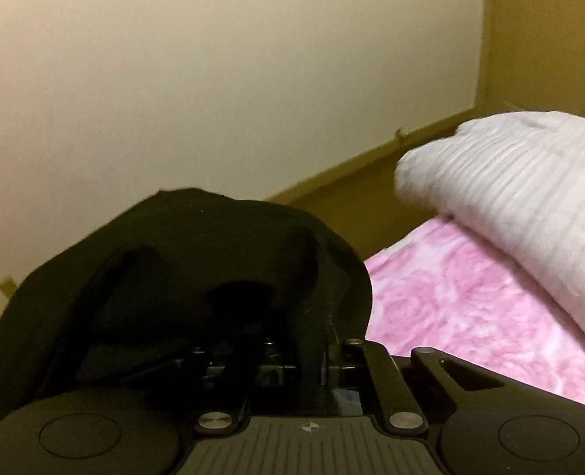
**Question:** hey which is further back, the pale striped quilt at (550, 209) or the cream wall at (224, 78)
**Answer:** The cream wall

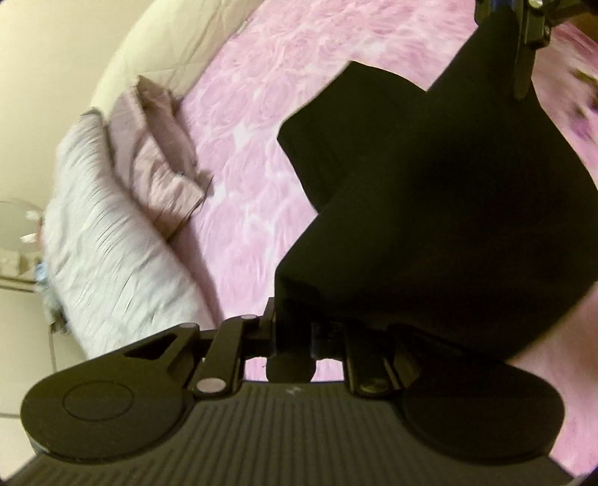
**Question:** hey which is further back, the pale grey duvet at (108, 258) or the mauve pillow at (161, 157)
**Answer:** The mauve pillow

